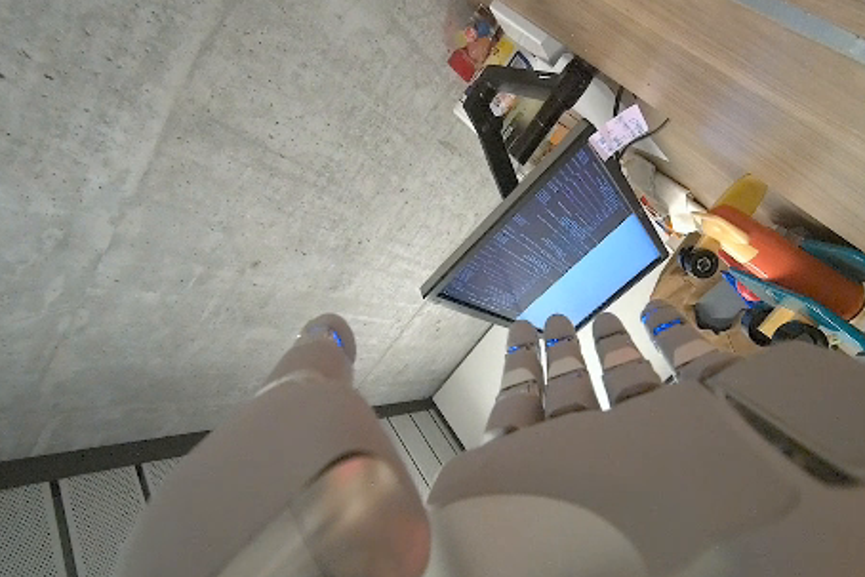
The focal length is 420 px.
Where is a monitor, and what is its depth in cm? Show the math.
Position in the image: (563, 248)
Edge pixels: (491, 320), (627, 184)
Apparent size = sqrt((627 - 491)^2 + (320 - 184)^2) = 192 px
Physical size: about 35.7 cm
Depth = focal length * physical size / apparent size = 420 * 35.7 / 192 = 78.1 cm
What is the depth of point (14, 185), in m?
0.774
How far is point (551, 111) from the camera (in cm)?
67.6
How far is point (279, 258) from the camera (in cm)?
125.0
